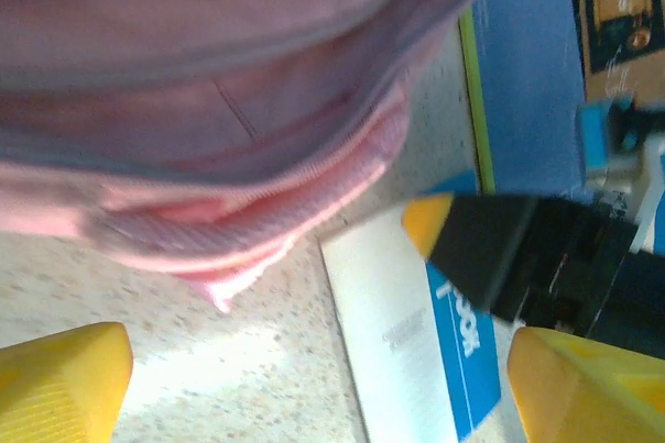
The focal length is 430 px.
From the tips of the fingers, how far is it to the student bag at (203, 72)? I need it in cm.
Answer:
About 10.0 centimeters from the student bag at (203, 72).
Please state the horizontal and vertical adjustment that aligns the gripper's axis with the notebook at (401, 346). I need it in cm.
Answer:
Shift 5.4 centimeters to the right and 14.4 centimeters down.
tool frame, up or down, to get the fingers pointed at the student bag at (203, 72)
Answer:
Move up.
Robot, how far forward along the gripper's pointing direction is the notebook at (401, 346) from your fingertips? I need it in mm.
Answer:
Approx. 136 millimeters.
